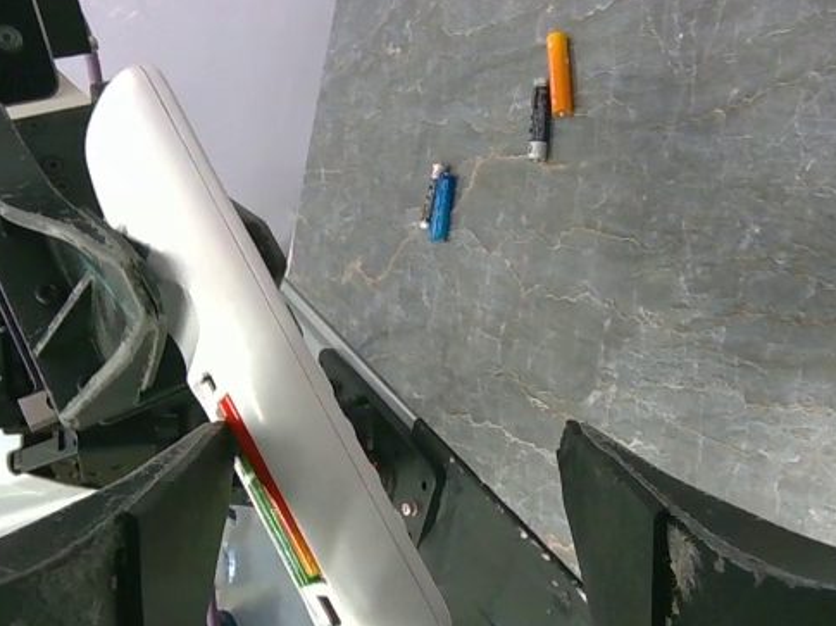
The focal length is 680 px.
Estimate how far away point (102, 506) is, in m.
0.10
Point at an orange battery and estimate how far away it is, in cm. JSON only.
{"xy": [555, 42], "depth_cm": 34.1}
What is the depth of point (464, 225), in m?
0.42
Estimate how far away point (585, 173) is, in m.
0.33
